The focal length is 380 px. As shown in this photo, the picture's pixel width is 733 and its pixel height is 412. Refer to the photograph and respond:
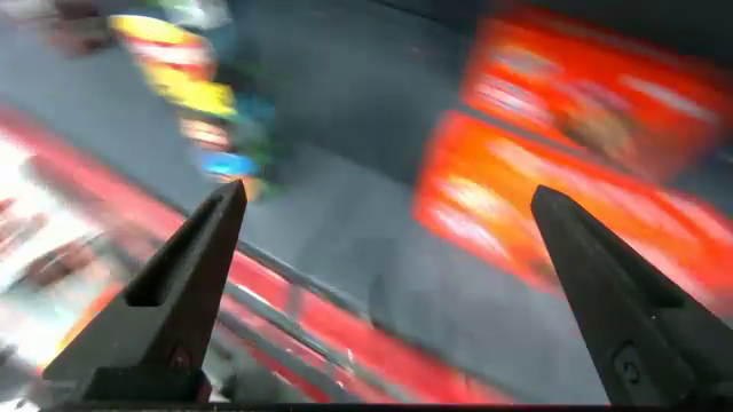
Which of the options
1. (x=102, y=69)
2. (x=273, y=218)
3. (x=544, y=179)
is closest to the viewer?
(x=544, y=179)

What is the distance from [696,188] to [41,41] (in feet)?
2.44

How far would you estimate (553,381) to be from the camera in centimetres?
26.4

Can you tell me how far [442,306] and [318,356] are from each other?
0.10 m

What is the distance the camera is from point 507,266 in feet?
1.00

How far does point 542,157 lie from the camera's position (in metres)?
0.26

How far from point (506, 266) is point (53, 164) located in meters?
0.44

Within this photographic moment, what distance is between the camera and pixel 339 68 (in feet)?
1.45

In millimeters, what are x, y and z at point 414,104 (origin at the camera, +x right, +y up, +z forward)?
(54, 110, 411)

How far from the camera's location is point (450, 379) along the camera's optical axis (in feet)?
0.89

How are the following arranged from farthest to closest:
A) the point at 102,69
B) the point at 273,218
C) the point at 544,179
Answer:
the point at 102,69, the point at 273,218, the point at 544,179

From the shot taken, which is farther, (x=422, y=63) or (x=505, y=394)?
(x=422, y=63)

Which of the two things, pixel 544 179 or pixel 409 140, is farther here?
pixel 409 140

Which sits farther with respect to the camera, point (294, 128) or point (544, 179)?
point (294, 128)

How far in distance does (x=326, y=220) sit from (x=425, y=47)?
25.8cm

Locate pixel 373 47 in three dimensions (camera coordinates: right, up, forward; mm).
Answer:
(11, 193, 458)

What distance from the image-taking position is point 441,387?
0.27 m

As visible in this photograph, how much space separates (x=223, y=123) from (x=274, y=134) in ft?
0.45

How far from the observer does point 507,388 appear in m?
0.26

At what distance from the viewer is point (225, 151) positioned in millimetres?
280

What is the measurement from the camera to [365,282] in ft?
1.00

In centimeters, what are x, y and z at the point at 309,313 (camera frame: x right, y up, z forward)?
(-4.4, -8.7, 30.0)

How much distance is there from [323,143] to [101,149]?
0.740 feet
